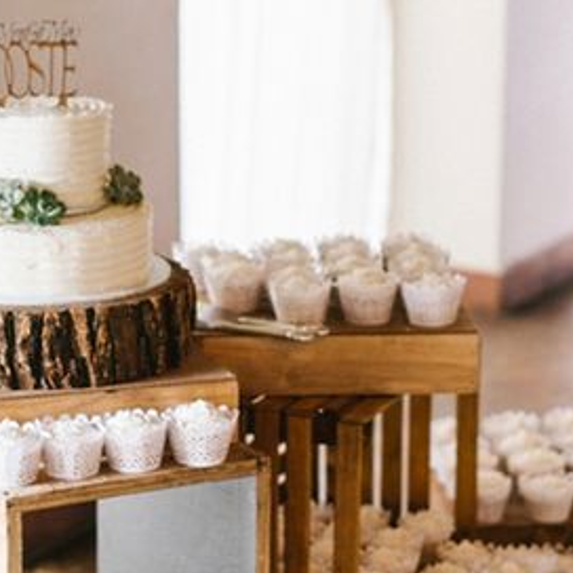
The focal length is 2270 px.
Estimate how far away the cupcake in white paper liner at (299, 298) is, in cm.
339.8
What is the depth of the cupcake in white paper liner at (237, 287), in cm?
346.1
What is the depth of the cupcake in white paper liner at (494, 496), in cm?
383.0
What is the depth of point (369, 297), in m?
3.39
